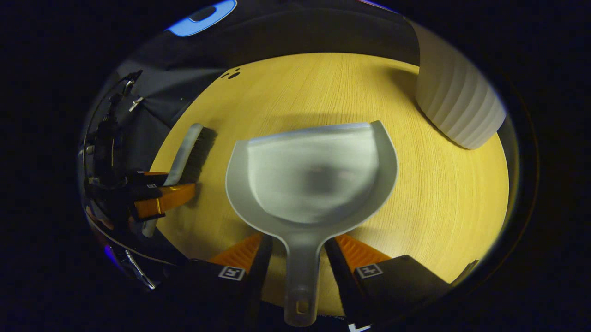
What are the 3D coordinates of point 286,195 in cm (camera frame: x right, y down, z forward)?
(-1.1, 3.5, 17.3)

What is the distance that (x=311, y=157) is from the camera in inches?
7.17

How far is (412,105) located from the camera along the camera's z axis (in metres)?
0.181

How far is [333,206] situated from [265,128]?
0.174 m

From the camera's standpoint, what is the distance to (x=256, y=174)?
0.637 feet

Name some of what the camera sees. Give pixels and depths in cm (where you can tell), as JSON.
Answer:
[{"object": "dustpan", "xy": [314, 180], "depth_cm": 17.2}, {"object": "bin", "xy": [455, 108]}]

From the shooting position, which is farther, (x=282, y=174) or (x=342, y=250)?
(x=282, y=174)

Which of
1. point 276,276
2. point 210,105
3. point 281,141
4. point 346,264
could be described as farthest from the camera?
point 210,105

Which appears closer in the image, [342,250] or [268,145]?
[342,250]

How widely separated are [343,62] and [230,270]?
480mm

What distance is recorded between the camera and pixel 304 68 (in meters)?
0.299

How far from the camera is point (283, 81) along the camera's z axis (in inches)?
11.31

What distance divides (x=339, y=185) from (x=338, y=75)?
0.273 m

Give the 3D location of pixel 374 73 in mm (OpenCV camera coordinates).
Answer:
(183, -254, 237)

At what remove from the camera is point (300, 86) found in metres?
0.262

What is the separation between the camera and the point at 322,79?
0.258 metres

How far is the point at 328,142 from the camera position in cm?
18.2

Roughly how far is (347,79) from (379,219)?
0.296 m
